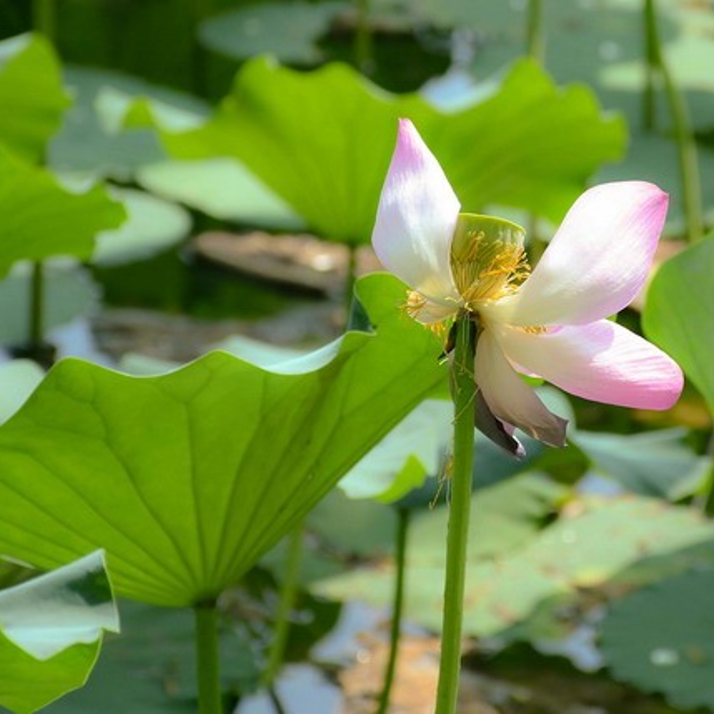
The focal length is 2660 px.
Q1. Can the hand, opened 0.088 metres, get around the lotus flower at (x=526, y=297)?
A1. no

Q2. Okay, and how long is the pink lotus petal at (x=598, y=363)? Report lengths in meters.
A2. 0.10 metres

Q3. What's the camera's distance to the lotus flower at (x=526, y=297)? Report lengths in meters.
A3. 1.35 metres

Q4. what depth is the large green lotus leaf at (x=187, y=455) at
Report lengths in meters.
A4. 1.55 metres

